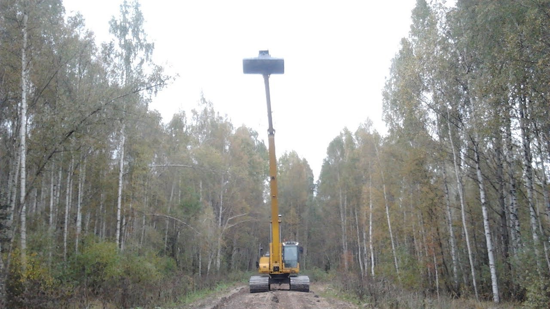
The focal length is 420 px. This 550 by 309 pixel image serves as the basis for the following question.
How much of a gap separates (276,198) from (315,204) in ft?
116

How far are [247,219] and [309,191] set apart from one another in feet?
51.4

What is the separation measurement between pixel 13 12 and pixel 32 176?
7710 mm

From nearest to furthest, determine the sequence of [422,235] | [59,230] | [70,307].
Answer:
1. [70,307]
2. [59,230]
3. [422,235]

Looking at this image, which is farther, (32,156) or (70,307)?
(32,156)

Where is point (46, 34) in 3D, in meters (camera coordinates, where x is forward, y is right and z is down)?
(15.15, -8.19, -4.31)

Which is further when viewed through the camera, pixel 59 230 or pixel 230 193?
pixel 230 193

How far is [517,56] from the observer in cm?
1300

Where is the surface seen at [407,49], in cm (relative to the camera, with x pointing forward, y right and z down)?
(2323, 730, -579)

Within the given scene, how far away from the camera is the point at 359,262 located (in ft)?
146

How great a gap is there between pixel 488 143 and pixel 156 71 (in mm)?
14927

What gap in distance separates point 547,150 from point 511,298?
5.75 m

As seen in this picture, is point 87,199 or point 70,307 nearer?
point 70,307

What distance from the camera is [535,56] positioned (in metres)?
12.7

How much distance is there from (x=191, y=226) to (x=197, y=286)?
7673 millimetres

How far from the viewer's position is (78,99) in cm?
1499

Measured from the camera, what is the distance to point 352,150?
136ft

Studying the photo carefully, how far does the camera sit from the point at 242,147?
3625cm

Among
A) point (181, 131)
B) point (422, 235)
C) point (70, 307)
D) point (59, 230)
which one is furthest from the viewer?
point (181, 131)

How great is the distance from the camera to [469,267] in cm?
2191

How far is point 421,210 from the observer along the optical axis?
2323cm

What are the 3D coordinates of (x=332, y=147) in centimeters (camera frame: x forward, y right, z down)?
(4550, 621, -76)

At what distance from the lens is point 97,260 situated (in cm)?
1855
